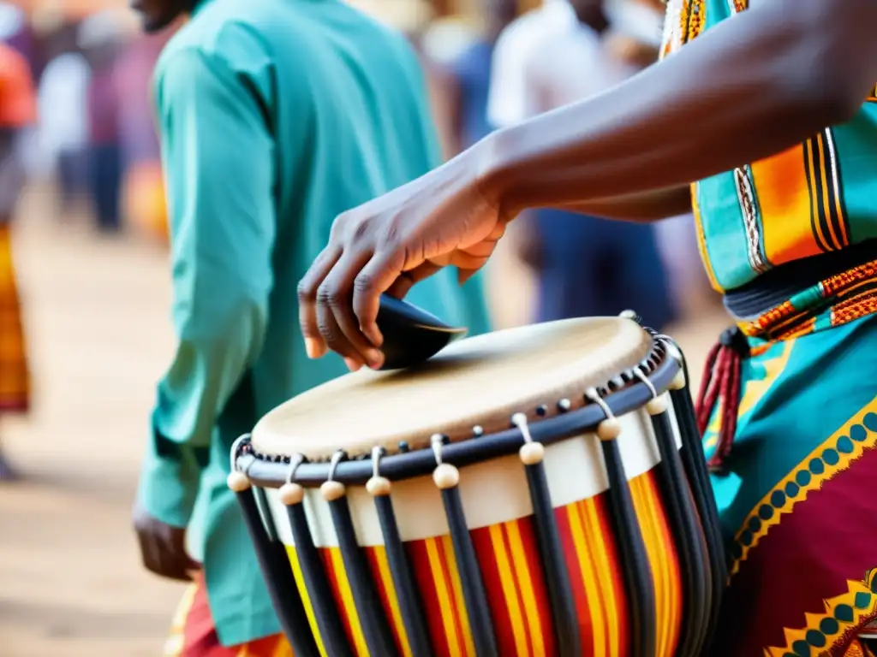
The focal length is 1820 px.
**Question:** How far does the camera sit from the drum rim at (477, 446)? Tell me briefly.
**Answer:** The drum rim at (477, 446) lies at roughly 133.0 centimetres from the camera.

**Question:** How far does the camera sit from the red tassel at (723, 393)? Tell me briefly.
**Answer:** The red tassel at (723, 393) lies at roughly 154.6 centimetres from the camera.

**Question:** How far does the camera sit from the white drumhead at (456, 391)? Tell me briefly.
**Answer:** The white drumhead at (456, 391) lies at roughly 142.5 centimetres from the camera.

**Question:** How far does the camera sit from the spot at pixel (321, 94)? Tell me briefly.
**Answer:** The spot at pixel (321, 94) lies at roughly 204.8 centimetres from the camera.

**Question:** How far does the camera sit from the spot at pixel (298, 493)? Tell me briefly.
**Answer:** The spot at pixel (298, 493) lies at roughly 138.3 centimetres from the camera.

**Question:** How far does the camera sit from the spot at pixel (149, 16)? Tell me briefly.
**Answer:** The spot at pixel (149, 16) lies at roughly 217.1 centimetres from the camera.

